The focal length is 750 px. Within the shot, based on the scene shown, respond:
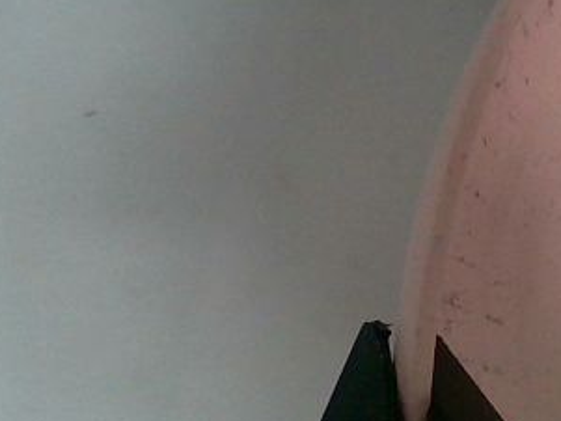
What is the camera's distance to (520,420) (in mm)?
121

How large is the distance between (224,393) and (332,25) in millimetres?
126

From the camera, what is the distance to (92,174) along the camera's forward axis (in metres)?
0.24

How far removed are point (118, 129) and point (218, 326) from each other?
0.07 metres

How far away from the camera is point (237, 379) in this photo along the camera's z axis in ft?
0.75

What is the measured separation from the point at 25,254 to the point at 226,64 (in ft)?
0.29

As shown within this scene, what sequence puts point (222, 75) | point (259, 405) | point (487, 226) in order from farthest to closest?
point (222, 75)
point (259, 405)
point (487, 226)

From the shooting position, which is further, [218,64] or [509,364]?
[218,64]

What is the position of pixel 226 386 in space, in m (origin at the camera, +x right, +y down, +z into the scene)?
(-0.016, 0.053, 0.228)

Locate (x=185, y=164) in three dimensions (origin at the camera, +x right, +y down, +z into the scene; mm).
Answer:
(-30, -15, 241)

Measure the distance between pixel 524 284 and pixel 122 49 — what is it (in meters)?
0.17

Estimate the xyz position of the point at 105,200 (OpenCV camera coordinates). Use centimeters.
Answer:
(-5.5, -0.3, 23.8)

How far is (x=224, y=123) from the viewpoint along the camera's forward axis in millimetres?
244

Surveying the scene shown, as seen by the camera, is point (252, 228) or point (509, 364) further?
point (252, 228)

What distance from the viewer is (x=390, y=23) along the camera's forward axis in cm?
25.3

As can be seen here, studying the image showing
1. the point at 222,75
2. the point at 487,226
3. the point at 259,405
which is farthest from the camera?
the point at 222,75

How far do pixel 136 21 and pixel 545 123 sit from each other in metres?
0.17

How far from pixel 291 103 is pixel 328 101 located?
12mm

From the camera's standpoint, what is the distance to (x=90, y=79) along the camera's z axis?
0.25m

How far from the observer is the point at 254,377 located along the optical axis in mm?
229

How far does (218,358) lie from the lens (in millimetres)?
229

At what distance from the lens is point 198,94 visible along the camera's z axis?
246 mm
